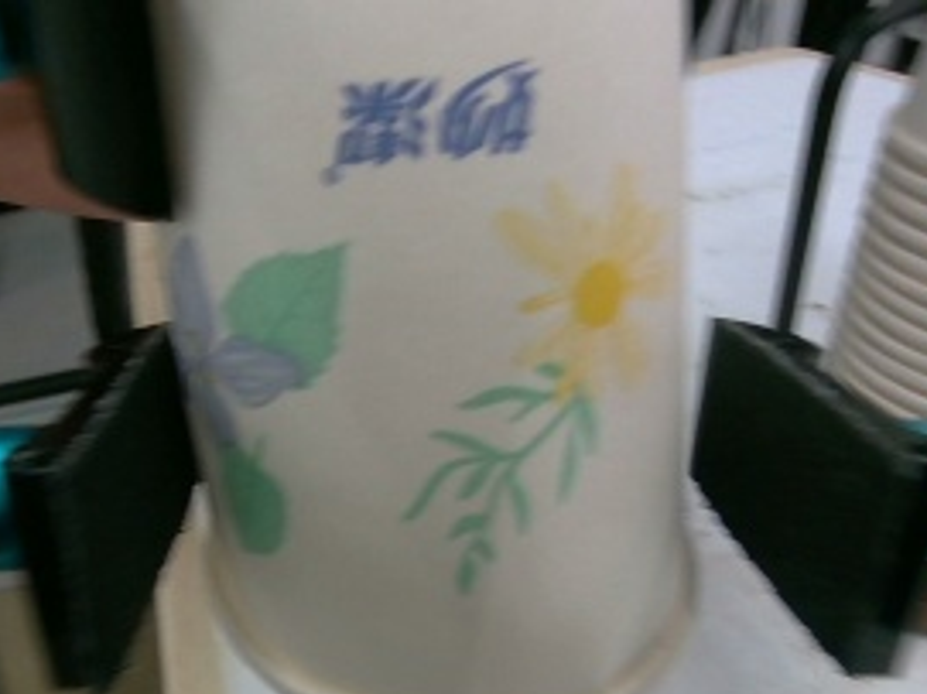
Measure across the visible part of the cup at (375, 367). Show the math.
Real size: about 5.8 cm
Endpoints: (187, 372), (686, 361)
Apparent size = sqrt((686 - 187)^2 + (372 - 361)^2) = 499 px
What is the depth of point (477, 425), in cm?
7.7
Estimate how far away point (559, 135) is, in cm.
6.7
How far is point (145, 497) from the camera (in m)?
0.09
